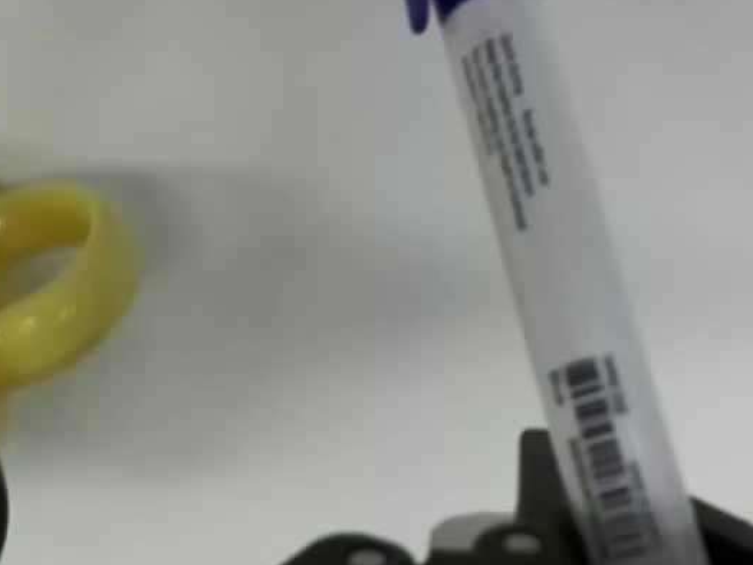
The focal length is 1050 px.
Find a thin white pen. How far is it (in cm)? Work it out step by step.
Position in the image: (565, 268)
Endpoints: (505, 266), (610, 236)
Size in pixels = sqrt((610 - 505)**2 + (266 - 236)**2) = 109 px
Actual size ~ 1.4 cm
Depth = focal length * actual size / size in pixels = 1050 * 1.4 / 109 = 13.5 cm
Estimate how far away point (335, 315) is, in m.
0.30
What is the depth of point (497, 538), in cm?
13.0
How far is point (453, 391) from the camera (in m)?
0.32
